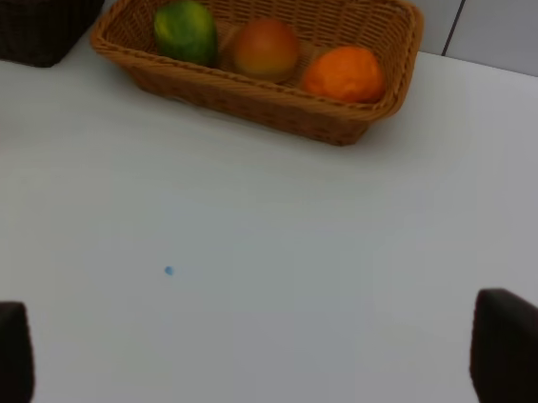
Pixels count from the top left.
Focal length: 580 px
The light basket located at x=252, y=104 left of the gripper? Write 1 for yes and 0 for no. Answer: 0
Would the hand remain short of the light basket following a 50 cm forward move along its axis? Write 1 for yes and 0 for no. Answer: 0
